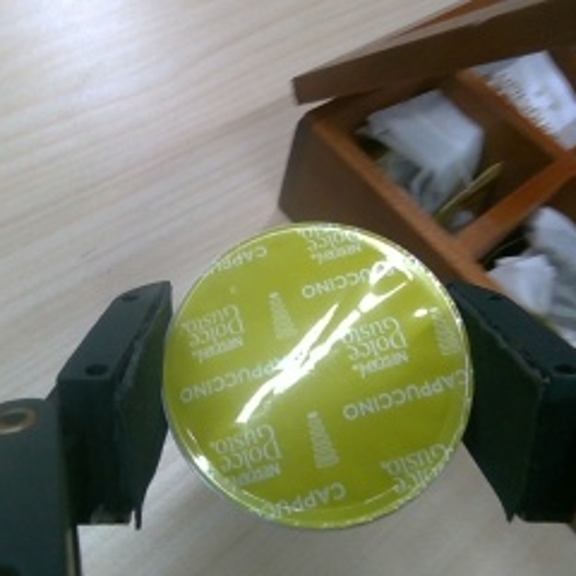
Q1. Would you mind estimating how wide the yellow-lidded coffee capsule at (318, 366) is?
A1. About 1.8 in across.

Q2. Work out how far the yellow-lidded coffee capsule at (318, 366) is from the camera's viewpoint.
A2. The yellow-lidded coffee capsule at (318, 366) sits about 3.0 in away.

